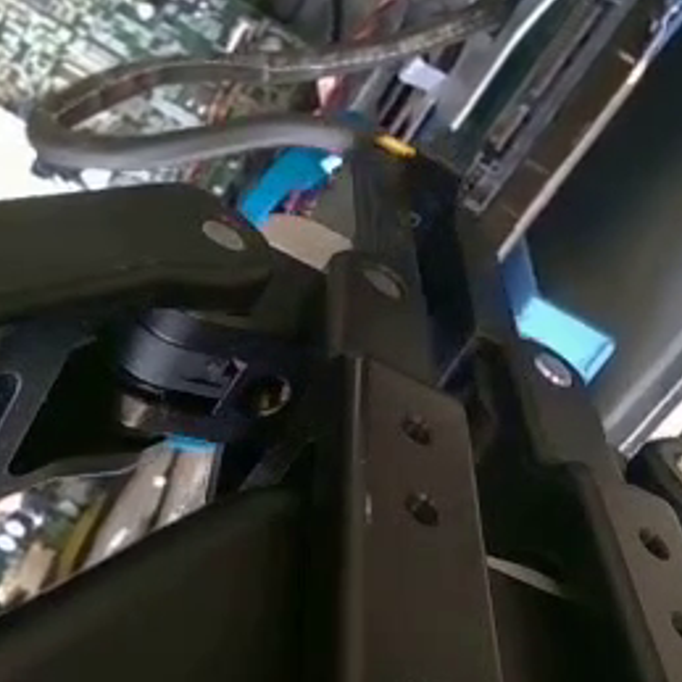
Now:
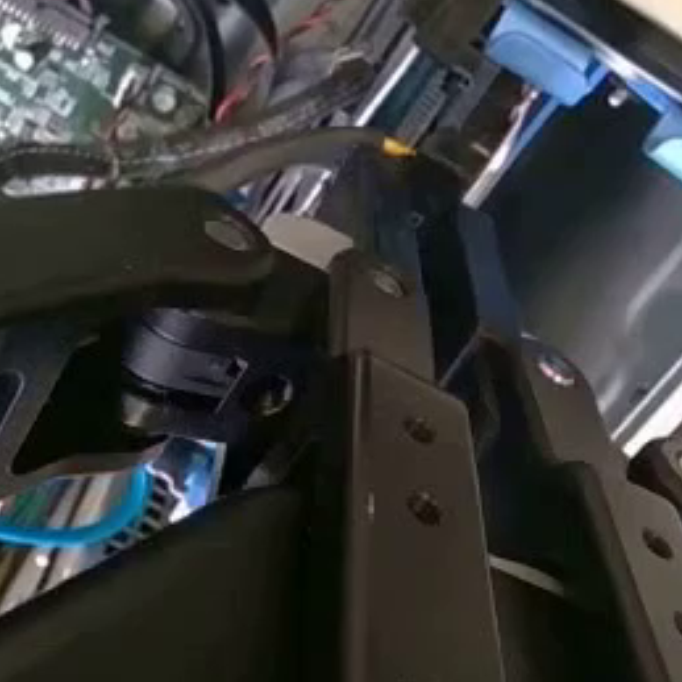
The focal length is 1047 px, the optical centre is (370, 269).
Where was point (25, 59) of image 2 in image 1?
[145, 10]
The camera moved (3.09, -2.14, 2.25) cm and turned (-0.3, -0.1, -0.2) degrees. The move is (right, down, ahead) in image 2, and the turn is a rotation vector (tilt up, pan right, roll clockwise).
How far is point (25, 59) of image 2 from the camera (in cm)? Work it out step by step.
Match in image 1: (145, 10)
Lens distortion: small
Corrected for the turn = (145, 10) rotated by (0.3, 0.1, 0.2) degrees = (148, 3)
Parallax in x = 148 - 25 = 123 px
Pixels from centre = 148 - 370 = -222 px
Depth = (focal length · move right - pixels from centre · move ahead) / parallax = (1047 · 3.09 - (-222) · 2.25) / 123 = (3235.23 - (-499.5)) / 123 = 3734.73 / 123 = 30.4 cm
